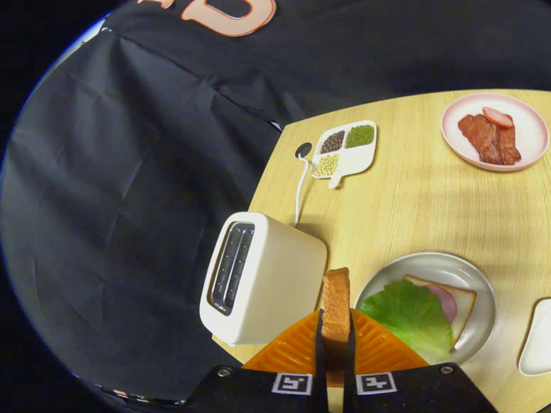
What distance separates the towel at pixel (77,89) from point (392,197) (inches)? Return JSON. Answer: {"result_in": null}
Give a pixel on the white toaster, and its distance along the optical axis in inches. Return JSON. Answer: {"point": [261, 276], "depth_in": 11.0}
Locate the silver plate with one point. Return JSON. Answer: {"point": [480, 288]}
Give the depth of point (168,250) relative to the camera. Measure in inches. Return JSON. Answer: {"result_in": 34.3}
